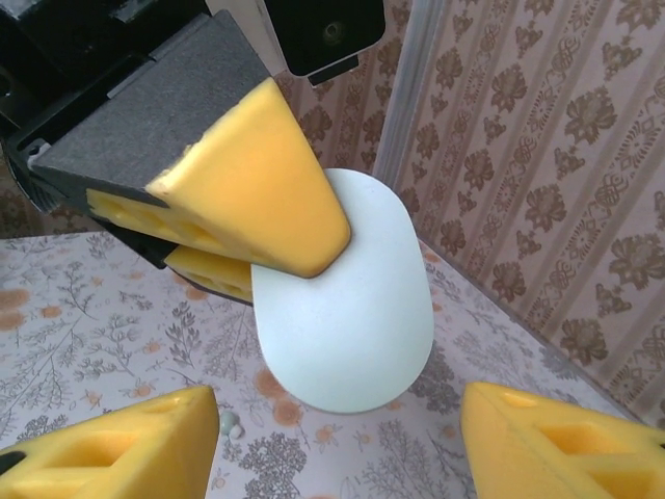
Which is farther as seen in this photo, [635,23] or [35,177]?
[635,23]

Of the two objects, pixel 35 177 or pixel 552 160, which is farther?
pixel 552 160

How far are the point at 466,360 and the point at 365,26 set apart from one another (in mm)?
466

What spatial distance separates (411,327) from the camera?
3.41 inches

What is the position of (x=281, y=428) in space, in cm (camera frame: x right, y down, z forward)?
(-5.3, 17.6, 39.5)

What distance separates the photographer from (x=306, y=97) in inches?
29.12

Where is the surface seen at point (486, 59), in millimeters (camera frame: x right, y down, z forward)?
(249, -312, 663)

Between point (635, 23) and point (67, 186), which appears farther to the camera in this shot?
point (635, 23)

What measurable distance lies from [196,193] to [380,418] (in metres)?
0.401

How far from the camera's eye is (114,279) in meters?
0.537

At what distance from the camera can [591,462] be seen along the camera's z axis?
59mm

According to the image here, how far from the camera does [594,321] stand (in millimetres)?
550

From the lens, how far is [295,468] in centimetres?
36.5

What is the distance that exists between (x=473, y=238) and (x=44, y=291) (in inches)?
25.72

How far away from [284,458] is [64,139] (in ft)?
1.163

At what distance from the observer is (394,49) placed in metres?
0.766

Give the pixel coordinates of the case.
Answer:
[348, 303]

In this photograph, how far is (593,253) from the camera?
0.543 m
